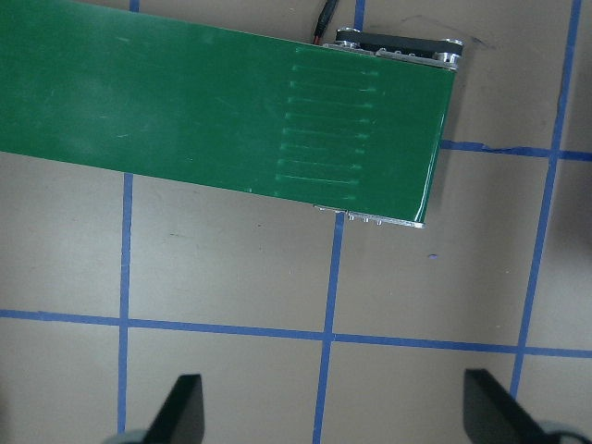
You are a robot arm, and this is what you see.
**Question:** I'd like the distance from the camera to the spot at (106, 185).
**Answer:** 19.2 inches.

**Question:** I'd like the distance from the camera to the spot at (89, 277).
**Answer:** 19.8 inches.

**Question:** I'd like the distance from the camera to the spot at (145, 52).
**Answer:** 15.9 inches.

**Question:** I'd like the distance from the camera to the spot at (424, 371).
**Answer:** 20.8 inches.

